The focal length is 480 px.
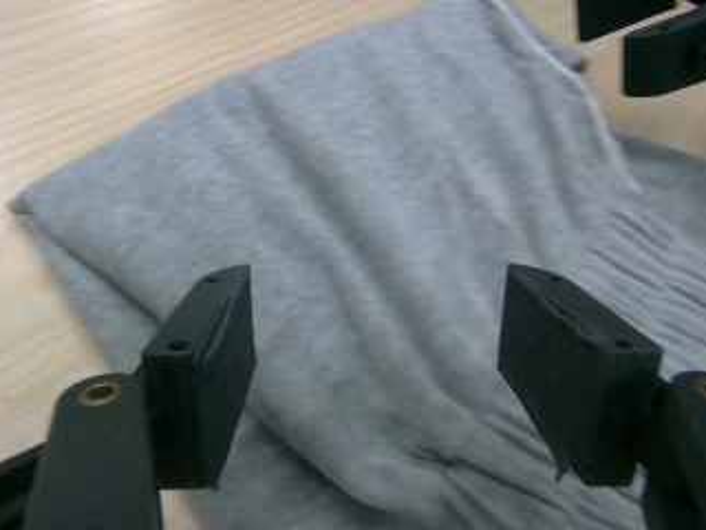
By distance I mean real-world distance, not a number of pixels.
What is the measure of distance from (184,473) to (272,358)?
0.189ft

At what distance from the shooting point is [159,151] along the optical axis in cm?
16.7

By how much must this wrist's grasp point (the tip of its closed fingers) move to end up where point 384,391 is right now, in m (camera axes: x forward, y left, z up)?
(0.016, -0.002, -0.027)

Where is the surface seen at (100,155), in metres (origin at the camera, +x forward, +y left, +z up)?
(0.164, 0.088, 0.038)

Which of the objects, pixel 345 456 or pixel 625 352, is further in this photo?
pixel 345 456

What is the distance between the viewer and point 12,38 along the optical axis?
8.24 inches

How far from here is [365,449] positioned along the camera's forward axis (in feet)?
0.38

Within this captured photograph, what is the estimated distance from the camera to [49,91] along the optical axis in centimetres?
19.5

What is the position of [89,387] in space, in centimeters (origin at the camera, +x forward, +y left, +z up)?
(6.6, 3.7, -1.7)

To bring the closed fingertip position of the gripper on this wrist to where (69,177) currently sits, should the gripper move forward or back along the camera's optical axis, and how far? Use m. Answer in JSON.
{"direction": "forward", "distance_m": 0.045}

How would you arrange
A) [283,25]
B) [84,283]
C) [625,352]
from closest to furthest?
1. [625,352]
2. [84,283]
3. [283,25]

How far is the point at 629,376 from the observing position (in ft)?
0.22

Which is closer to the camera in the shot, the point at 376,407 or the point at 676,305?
the point at 376,407

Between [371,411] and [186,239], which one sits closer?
[371,411]

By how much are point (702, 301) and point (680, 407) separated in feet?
0.53

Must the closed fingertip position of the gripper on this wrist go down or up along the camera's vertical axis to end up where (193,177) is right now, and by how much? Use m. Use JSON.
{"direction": "up", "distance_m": 0.038}

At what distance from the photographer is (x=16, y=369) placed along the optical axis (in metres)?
0.13

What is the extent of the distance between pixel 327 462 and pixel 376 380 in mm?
30

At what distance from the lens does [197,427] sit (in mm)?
67

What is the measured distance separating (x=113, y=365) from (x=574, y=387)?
117mm

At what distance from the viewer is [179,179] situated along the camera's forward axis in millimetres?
162

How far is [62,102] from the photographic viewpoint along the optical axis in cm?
19.3

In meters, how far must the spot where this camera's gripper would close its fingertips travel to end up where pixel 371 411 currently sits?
0.03

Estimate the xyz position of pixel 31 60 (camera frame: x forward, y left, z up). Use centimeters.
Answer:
(20.4, 14.0, 8.9)

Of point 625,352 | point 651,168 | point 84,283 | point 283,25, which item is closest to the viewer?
point 625,352

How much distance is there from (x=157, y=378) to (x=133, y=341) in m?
0.07

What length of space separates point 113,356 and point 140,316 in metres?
0.01
